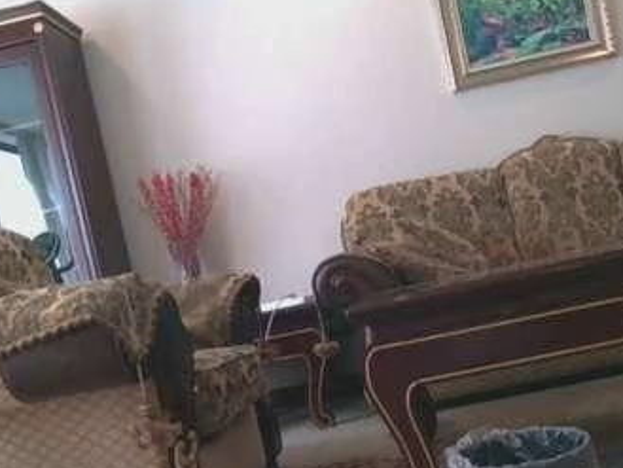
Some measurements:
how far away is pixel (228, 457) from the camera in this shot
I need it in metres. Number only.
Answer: 1.88
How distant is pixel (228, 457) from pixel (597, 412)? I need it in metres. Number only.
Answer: 1.16
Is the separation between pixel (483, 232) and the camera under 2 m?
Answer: no
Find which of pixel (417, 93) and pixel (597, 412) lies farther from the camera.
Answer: pixel (417, 93)
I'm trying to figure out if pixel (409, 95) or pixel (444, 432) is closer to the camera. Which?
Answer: pixel (444, 432)
